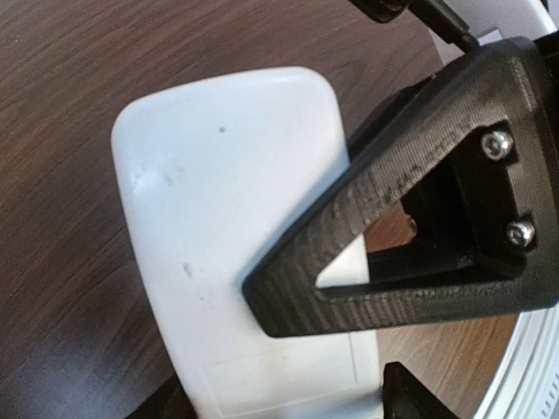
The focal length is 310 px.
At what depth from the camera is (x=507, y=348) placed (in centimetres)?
20.8

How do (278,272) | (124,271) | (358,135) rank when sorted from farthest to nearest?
1. (124,271)
2. (358,135)
3. (278,272)

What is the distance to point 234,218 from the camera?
0.065 meters

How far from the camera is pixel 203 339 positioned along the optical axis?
0.220 feet

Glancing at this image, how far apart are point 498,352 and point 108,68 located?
41.7 cm

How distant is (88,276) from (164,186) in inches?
5.83

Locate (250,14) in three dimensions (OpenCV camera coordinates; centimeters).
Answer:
(-3.0, -19.5, 26.7)

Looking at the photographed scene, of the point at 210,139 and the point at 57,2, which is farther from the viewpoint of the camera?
the point at 57,2

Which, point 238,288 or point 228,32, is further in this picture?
point 228,32

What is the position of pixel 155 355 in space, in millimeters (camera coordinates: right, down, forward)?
(-74, 86, 161)

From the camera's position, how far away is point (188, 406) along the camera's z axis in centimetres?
7.5

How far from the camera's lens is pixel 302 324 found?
6.3 cm

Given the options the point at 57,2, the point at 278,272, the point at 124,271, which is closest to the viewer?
the point at 278,272

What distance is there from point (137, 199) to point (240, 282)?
2.9 centimetres

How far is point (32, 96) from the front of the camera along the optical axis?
0.194 m

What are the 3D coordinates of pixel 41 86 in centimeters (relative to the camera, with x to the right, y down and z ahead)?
(-20.5, -10.6, 19.9)

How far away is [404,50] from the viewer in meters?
0.299

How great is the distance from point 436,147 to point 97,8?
347mm

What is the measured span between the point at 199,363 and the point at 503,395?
28.5cm

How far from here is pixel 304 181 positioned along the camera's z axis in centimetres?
6.6

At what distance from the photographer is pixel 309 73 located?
0.212 ft

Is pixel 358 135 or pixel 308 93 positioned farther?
pixel 358 135
